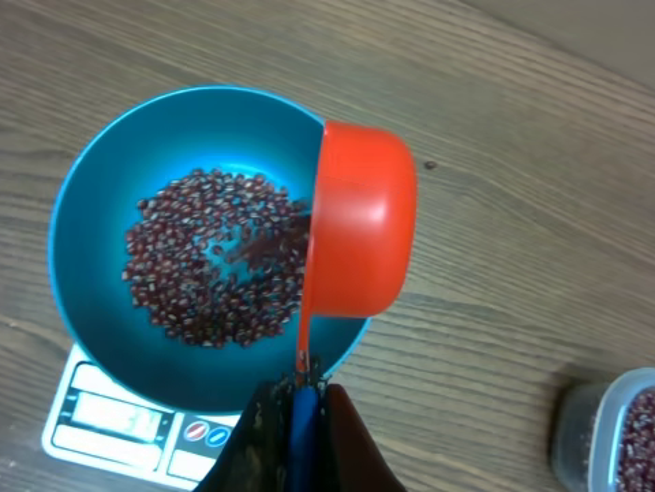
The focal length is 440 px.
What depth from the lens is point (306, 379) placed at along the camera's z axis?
0.293 feet

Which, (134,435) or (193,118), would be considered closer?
(193,118)

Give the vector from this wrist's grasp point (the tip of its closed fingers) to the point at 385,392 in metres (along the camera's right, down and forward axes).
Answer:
(0.046, 0.074, 0.235)

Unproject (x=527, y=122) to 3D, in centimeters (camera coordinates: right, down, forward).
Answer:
(17.5, -10.8, 39.1)

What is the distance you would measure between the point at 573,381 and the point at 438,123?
0.238 m

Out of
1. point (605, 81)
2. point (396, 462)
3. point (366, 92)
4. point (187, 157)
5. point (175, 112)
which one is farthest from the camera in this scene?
point (605, 81)

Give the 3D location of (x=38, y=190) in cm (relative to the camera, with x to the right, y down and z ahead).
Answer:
(-20.0, -3.8, 29.9)

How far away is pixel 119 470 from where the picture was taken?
27.2 cm

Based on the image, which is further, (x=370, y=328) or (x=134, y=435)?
(x=370, y=328)

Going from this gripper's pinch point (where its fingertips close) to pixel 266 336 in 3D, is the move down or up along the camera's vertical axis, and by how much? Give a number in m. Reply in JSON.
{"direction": "down", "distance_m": 0.022}

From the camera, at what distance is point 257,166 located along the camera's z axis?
0.936ft

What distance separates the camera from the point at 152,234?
0.266 meters

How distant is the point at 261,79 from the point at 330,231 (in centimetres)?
26.4

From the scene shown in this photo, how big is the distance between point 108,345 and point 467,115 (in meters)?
0.323

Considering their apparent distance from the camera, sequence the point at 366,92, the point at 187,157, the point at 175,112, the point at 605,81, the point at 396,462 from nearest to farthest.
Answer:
the point at 175,112 < the point at 187,157 < the point at 396,462 < the point at 366,92 < the point at 605,81

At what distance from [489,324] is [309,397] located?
0.998ft

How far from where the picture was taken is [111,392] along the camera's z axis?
0.895 ft

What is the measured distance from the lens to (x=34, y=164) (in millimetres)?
301

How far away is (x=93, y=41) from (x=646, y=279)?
1.619 feet

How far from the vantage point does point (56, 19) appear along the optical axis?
318mm

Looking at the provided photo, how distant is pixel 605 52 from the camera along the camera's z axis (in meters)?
0.420

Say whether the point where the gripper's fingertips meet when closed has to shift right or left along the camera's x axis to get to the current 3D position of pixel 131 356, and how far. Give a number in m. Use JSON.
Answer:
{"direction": "left", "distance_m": 0.100}

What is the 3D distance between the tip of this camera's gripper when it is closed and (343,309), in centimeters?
3.8

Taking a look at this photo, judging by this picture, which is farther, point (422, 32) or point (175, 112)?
point (422, 32)

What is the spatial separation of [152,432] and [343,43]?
324 millimetres

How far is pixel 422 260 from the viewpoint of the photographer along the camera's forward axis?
35.1cm

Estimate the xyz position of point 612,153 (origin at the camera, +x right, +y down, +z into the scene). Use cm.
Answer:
(25.7, -8.3, 40.5)
